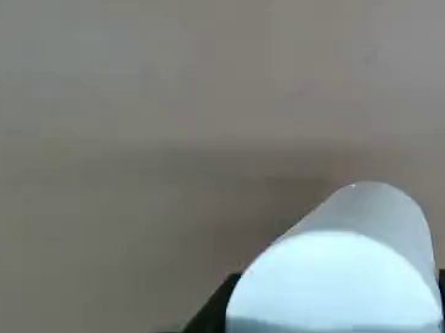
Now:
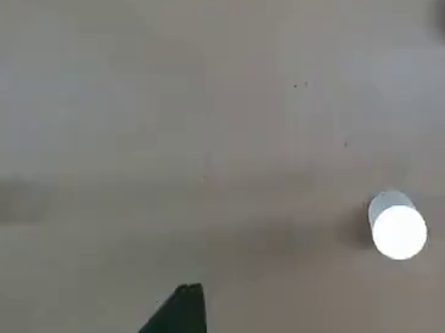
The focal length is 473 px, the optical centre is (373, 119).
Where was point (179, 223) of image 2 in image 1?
[112, 160]
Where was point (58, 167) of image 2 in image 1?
out of view
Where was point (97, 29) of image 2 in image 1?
out of view
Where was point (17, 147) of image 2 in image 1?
out of view
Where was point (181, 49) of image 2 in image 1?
out of view
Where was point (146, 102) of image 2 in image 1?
out of view
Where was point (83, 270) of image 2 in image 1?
out of view
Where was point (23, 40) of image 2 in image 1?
out of view
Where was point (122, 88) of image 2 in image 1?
out of view
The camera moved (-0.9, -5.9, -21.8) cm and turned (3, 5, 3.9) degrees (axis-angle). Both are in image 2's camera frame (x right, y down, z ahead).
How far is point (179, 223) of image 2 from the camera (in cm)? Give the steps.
In image 1: (112, 160)
Lens distortion: small
With the camera's turn undone = (112, 160) rotated by (-3, -5, -3.9) degrees = (58, 208)
Parallax in x = 58 - 179 = -121 px
Pixels from centre = 58 - 373 = -315 px
Depth = (focal length * move right - pixels from centre * move ahead) / parallax = (473 * (-0.9) - (-315) * (-21.8)) / (-121) = (-425.7 - 6867) / (-121) = -7292.7 / (-121) = 60.3 cm
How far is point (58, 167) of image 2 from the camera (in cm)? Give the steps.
In image 1: out of view, so can't triangulate
Depth by eye ≈ 59.6 cm
